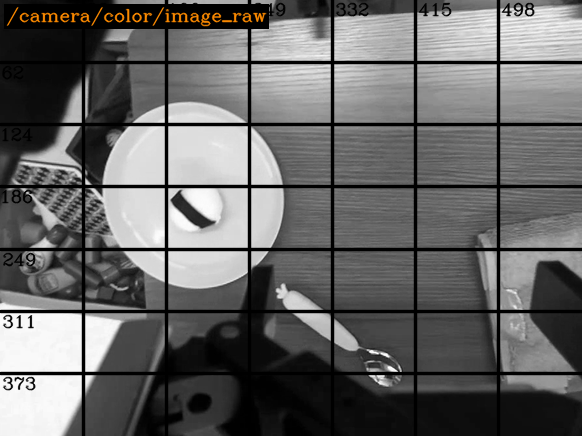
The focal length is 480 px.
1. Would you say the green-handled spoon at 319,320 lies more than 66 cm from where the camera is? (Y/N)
N
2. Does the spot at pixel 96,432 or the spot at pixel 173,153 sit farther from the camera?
The spot at pixel 173,153
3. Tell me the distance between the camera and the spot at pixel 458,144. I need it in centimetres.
Approx. 44.0 cm
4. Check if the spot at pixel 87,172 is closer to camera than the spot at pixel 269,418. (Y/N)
N
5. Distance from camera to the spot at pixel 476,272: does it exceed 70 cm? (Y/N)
N
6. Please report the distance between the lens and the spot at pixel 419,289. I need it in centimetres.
Approx. 46.5 cm
